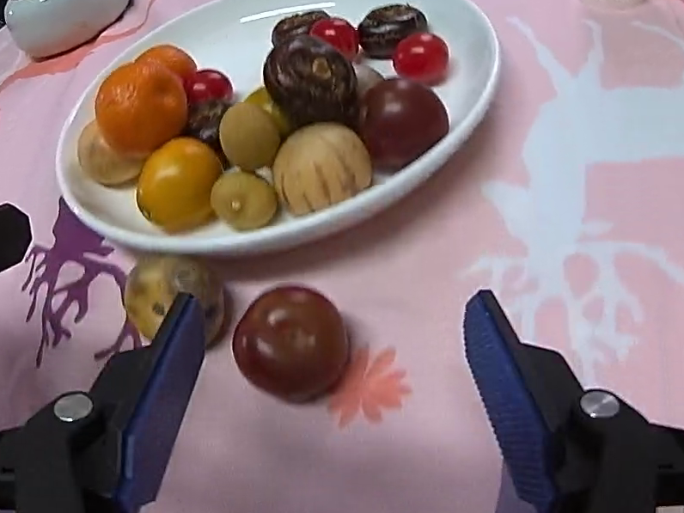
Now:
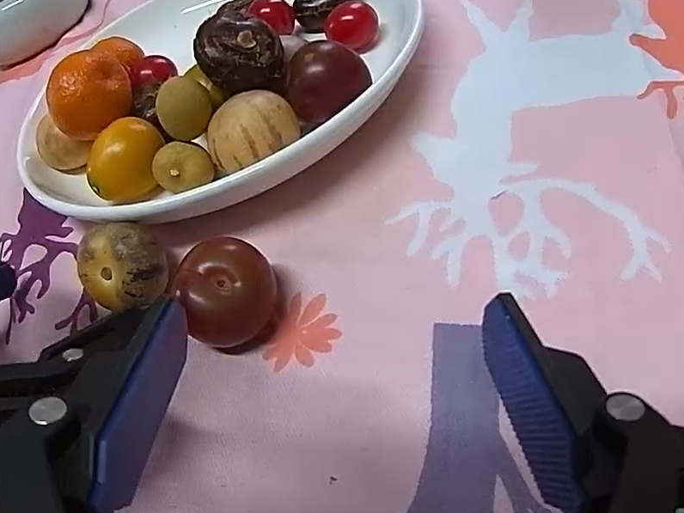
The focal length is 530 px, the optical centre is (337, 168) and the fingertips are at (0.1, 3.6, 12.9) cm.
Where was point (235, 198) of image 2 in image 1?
[303, 239]
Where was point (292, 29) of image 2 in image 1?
[356, 54]
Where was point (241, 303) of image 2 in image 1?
[312, 357]
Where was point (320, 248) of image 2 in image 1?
[389, 298]
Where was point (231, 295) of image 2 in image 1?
[303, 349]
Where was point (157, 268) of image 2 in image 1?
[214, 308]
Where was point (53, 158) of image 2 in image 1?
[96, 170]
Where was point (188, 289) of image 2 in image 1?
[255, 337]
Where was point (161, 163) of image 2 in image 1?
[222, 194]
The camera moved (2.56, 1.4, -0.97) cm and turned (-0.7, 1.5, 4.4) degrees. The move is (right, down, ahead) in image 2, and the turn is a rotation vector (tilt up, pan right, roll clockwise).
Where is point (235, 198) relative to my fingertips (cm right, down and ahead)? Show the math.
Match in image 1: (303, 239)
Lens distortion: small
With the camera's turn undone = (303, 239) rotated by (0.7, -1.5, -4.4) degrees = (294, 235)
Parallax in x = 294 − 235 = 59 px
Pixels from centre = 294 − 337 = -43 px
Depth = (focal length × move right − pixels from centre × move ahead) / parallax = (530 × 2.56 − (-43) × (-0.97)) / 59 = (1356.8 − 41.71) / 59 = 1315.09 / 59 = 22.3 cm
Right of the camera = (x − centre x) × depth / focal length = (235 − 337) × 22.3 / 530 = -4.3 cm
Down from the camera = (y − centre y) × depth / focal length = (198 − 168) × 22.3 / 530 = 1.3 cm
From the fingertips = (right, down, depth) − fingertips = (-4.3, 1.3, 22.3) − (0.1, 3.6, 12.9) = (-4.4, -2.3, 9.4) cm
Between the fingers? no
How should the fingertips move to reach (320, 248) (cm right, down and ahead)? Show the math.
Match in image 1: (389, 298)
Lens distortion: small
With the camera's turn undone = (389, 298) rotated by (0.7, -1.5, -4.4) degrees = (384, 287)
Parallax in x = 384 − 320 = 64 px
Pixels from centre = 384 − 337 = 47 px
Depth = (focal length × move right − pixels from centre × move ahead) / parallax = (530 × 2.56 − 47 × (-0.97)) / 64 = (1356.8 − (-45.59)) / 64 = 1402.39 / 64 = 21.9 cm
Right of the camera = (x − centre x) × depth / focal length = (320 − 337) × 21.9 / 530 = -0.7 cm
Down from the camera = (y − centre y) × depth / focal length = (248 − 168) × 21.9 / 530 = 3.3 cm
From the fingertips = (right, down, depth) − fingertips = (-0.7, 3.3, 21.9) − (0.1, 3.6, 12.9) = (-0.8, -0.3, 9.0) cm
Between the fingers? no
